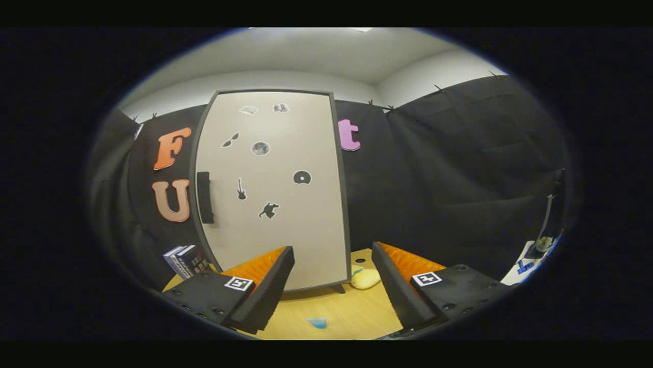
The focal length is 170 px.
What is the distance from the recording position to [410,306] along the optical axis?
54 millimetres

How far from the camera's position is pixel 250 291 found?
0.07 m

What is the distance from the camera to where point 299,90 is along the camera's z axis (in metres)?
0.40

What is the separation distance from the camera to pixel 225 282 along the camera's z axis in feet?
0.21

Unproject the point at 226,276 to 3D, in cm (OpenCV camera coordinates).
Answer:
(-6.1, 5.8, 7.1)

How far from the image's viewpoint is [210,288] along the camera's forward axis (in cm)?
5.4

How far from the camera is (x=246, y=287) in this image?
66 mm

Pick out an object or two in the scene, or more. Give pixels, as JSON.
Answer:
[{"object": "cabinet", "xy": [270, 189]}, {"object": "dark handle", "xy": [204, 197]}, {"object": "wooden table", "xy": [352, 314]}]

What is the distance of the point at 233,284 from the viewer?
6.5 centimetres

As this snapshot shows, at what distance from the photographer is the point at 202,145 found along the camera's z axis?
0.978 ft
